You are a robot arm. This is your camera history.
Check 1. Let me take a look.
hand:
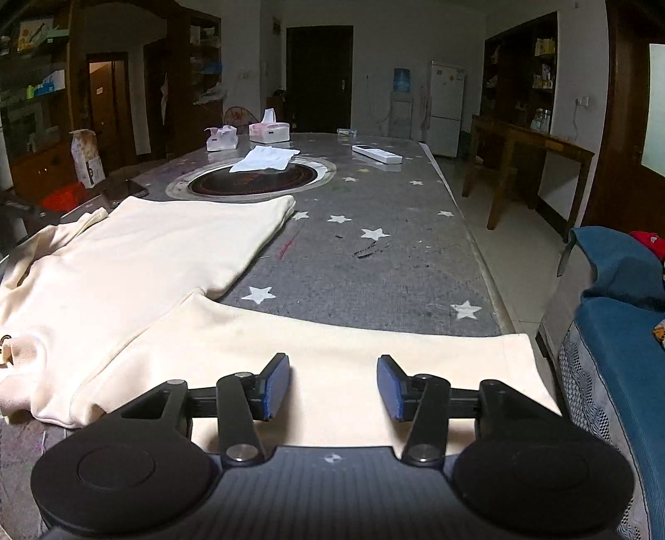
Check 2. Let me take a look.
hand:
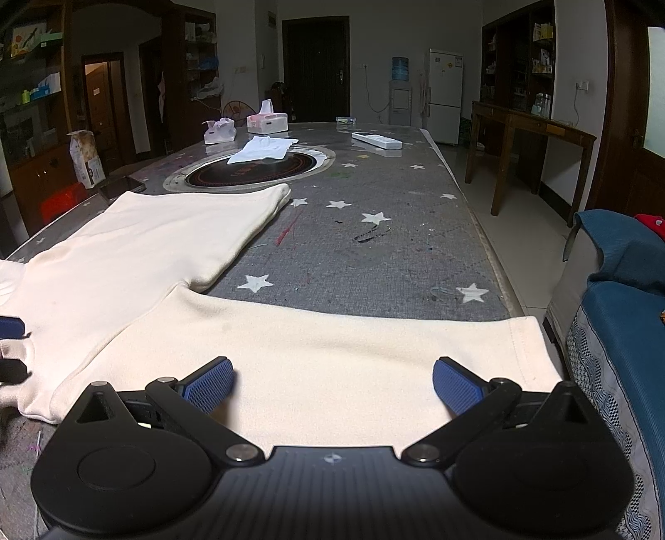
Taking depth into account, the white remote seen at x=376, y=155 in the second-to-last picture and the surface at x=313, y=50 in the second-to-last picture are 4.71 m apart.
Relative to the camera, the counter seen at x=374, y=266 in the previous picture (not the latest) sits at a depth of 0.27 m.
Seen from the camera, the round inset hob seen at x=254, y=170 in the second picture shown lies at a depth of 0.49 m.
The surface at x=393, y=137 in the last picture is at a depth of 0.74 m.
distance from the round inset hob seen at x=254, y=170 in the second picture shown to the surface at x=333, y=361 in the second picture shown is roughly 0.44 m
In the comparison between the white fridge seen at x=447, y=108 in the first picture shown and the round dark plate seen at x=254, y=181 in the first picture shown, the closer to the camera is the round dark plate.
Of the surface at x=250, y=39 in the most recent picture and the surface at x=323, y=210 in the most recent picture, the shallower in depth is the surface at x=323, y=210 in the most recent picture.
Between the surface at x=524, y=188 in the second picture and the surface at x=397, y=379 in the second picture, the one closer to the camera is the surface at x=397, y=379 in the second picture.
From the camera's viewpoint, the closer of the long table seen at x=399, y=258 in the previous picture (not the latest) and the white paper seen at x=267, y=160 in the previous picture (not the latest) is the long table.
